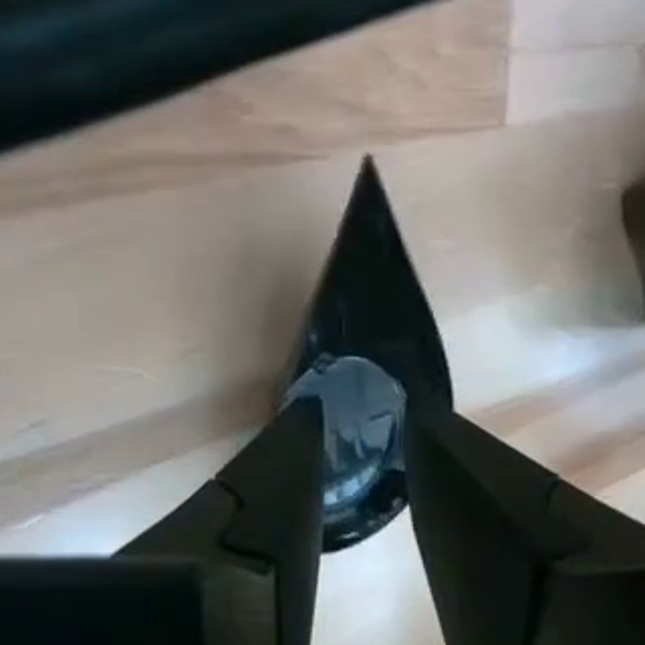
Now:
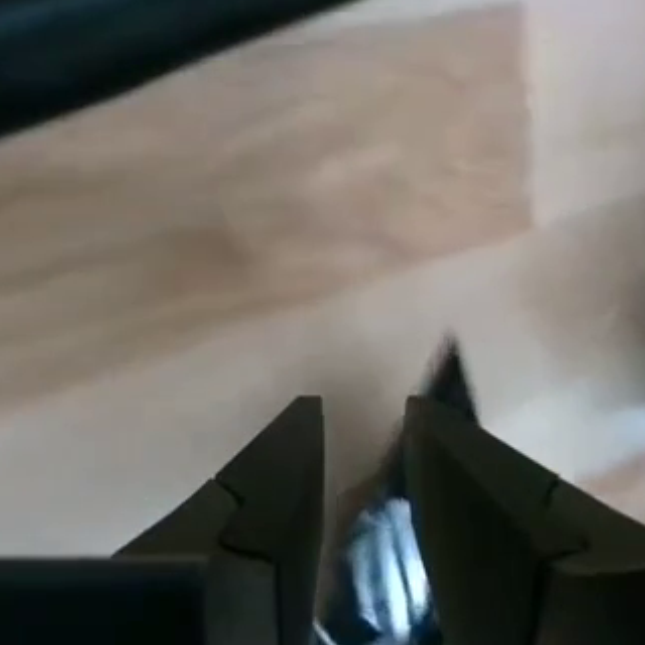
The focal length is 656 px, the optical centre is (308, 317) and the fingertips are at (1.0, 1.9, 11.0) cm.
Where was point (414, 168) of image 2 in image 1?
[399, 43]
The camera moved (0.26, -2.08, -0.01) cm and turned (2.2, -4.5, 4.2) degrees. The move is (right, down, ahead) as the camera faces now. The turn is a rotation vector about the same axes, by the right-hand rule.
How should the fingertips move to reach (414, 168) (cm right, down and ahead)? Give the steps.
In image 1: (399, 43)
Lens distortion: small
With the camera's turn undone = (399, 43) rotated by (-2.2, 4.5, -4.2) degrees = (431, 61)
Shift in y = 61 - 168 = -107 px
Pixels from centre = 61 - 317 = -256 px
Depth = (focal length * move down - pixels from centre * move ahead) / shift = (656 * (-2.08) - (-256) * (-0.01)) / (-107) = (-1364.48 - 2.56) / (-107) = -1367.04 / (-107) = 12.8 cm
Right of the camera = (x - centre x) * depth / focal length = (414 - 308) * 12.8 / 656 = 2.1 cm
Down from the camera = (y - centre y) * depth / focal length = (168 - 317) * 12.8 / 656 = -2.9 cm
Offset = (right, down, depth) - fingertips = (2.1, -2.9, 12.8) - (1.0, 1.9, 11.0) = (1.1, -4.8, 1.8) cm
Would the fingertips close on that exact spot? no
